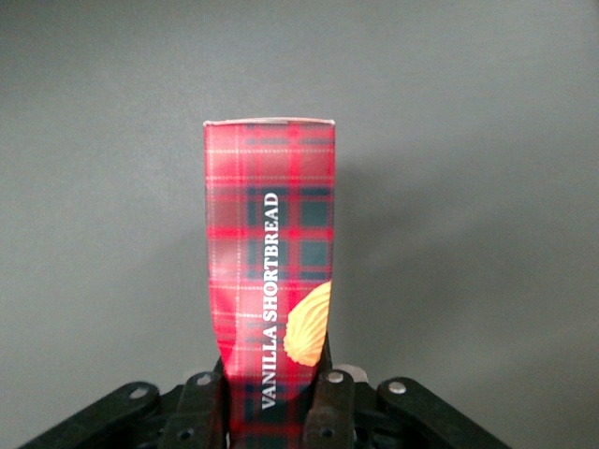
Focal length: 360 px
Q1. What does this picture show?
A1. It shows a red plaid package of vanilla shortbread held by a black gripper against a plain grey background.

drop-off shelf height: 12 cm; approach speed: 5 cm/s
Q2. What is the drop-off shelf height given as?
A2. The drop-off shelf height is given as 12 cm.

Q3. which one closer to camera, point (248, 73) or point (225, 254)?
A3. point (225, 254)

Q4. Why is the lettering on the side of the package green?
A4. It isn't green; it's white.

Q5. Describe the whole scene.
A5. A narrow tartan-patterned box stands upright between two black gripper fingers at the bottom of the view. White lettering runs up its side next to a picture of a golden, ridged biscuit. Behind it is a plain grey surface with a soft shadow on the right.

